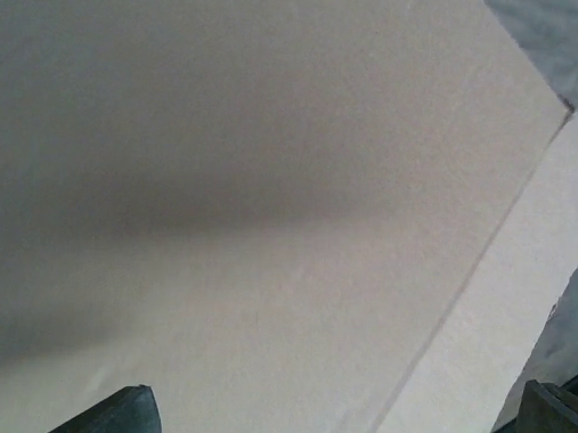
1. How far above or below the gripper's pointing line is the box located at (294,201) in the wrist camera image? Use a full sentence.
In the wrist camera image, the vertical offset of the box located at (294,201) from the gripper's pointing line is 28 mm up.
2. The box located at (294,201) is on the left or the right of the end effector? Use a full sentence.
To grasp the box located at (294,201), the jaws have to slide left.
